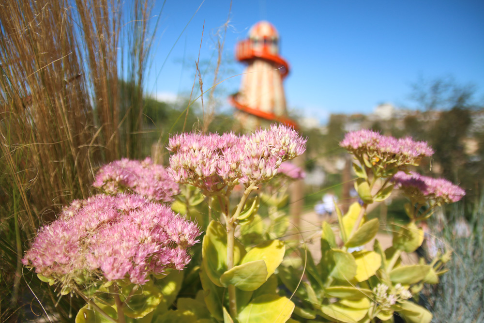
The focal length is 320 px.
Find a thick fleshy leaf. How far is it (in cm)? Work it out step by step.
Pixel: (218, 252)
Endpoints: (217, 222), (218, 285)
Apparent span = sqrt((218 - 217)^2 + (285 - 222)^2) = 63 px
Physical span: about 5.4 cm
Distance = focal length * physical span / apparent span = 320 * 5.4 / 63 = 27.4 cm
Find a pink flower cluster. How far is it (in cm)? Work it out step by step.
Pixel: (112, 241)
Endpoints: (25, 254), (199, 232)
Apparent span = sqrt((199 - 25)^2 + (254 - 232)^2) = 175 px
Physical span: about 12.2 cm
Distance = focal length * physical span / apparent span = 320 * 12.2 / 175 = 22.3 cm
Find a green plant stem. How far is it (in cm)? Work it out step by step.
Pixel: (232, 243)
Endpoints: (232, 316), (249, 185)
Apparent span = sqrt((249 - 232)^2 + (316 - 185)^2) = 132 px
Physical span: about 10.4 cm
Distance = focal length * physical span / apparent span = 320 * 10.4 / 132 = 25.2 cm
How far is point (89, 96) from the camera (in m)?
0.354
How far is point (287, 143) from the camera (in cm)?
24.1
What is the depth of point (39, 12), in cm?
28.4
